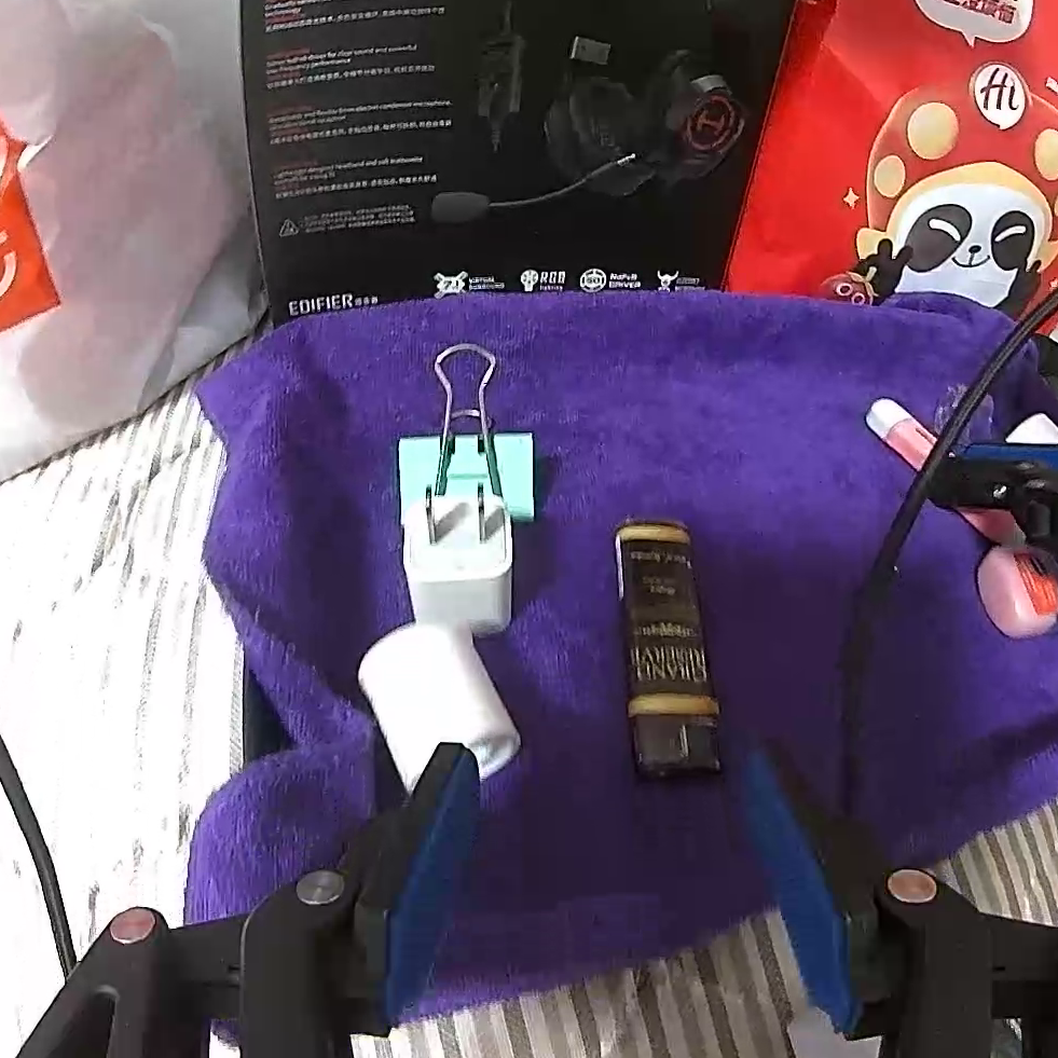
Q: Looking at the picture, what's the actual width of the brown-and-gold tube?
A: 0.8 inches B: 1.6 inches C: 3.0 inches D: 0.4 inches
A: A
Q: In this picture, how far from the camera is the red panda bag?
A: 8.1 inches B: 4.5 inches
A: A
Q: Report the depth value at the white charger plug.
A: 4.0 inches B: 6.1 inches
A: B
Q: What's the distance to the black headset box from the camera position?
A: 11.2 inches B: 7.1 inches C: 4.5 inches
A: B
Q: Is the white cap farther from the camera than the purple towel, or is it the other way around?
A: the purple towel B: the white cap
A: A
Q: Where along the depth axis is the brown-and-gold tube, counting from the camera?
A: 29.9 inches B: 3.1 inches C: 6.7 inches D: 14.1 inches
A: C
